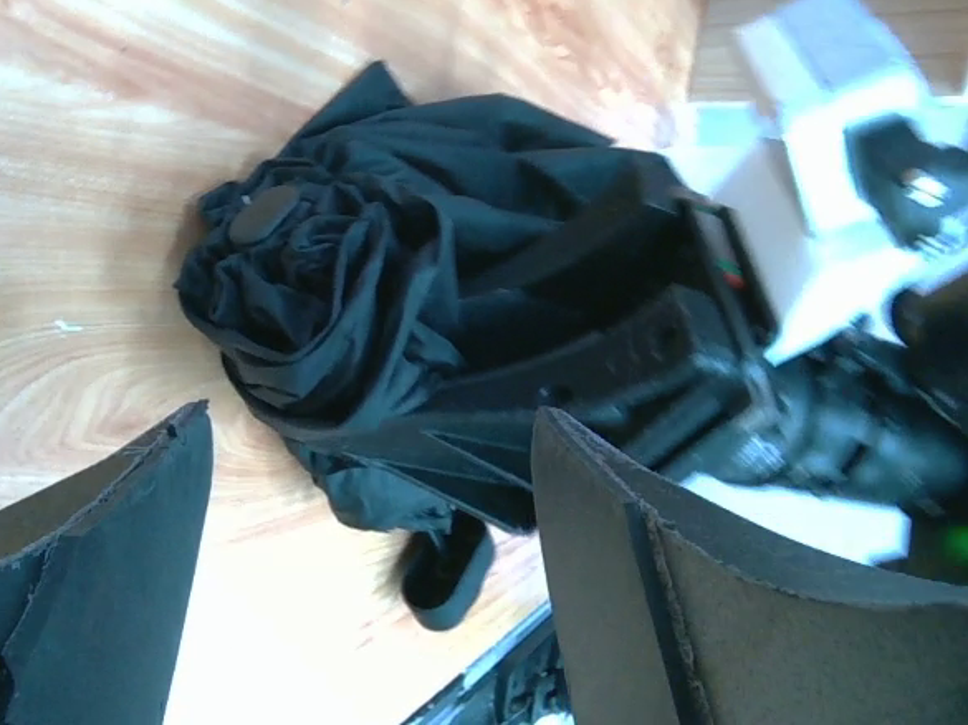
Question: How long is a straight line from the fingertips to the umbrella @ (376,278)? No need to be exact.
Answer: 52 mm

